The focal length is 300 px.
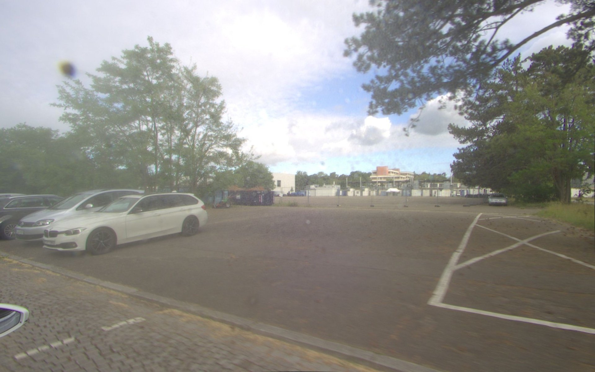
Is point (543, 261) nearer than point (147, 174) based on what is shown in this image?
Yes

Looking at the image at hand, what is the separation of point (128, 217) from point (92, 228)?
94 cm

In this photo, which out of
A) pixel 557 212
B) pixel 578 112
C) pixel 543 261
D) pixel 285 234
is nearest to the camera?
pixel 543 261

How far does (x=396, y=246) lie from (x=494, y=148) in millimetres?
32867

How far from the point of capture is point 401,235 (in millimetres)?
9483

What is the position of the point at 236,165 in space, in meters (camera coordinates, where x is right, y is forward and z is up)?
(-4.60, 22.73, 1.86)

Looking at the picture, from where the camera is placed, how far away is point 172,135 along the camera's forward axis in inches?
839

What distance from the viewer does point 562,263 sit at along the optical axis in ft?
19.2

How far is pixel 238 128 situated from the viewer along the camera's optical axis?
81.6 feet

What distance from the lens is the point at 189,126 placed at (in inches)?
874

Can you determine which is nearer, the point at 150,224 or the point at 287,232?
the point at 150,224

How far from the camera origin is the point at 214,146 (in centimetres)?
2405

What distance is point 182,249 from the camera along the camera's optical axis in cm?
808

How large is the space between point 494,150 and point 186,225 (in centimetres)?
3664

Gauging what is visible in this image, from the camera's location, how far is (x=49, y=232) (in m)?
7.41

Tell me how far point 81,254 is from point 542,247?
11.5 m

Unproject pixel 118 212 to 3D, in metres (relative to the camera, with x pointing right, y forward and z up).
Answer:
(-4.88, 8.29, -0.55)

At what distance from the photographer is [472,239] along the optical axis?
341 inches

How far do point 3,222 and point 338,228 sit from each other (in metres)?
11.3

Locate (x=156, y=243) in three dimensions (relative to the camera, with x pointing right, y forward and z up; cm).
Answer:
(-411, 888, -146)

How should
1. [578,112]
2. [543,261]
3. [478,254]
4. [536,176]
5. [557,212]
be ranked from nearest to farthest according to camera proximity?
[543,261], [478,254], [557,212], [578,112], [536,176]

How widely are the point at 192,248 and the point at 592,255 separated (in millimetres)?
9231

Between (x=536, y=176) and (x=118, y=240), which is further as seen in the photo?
(x=536, y=176)
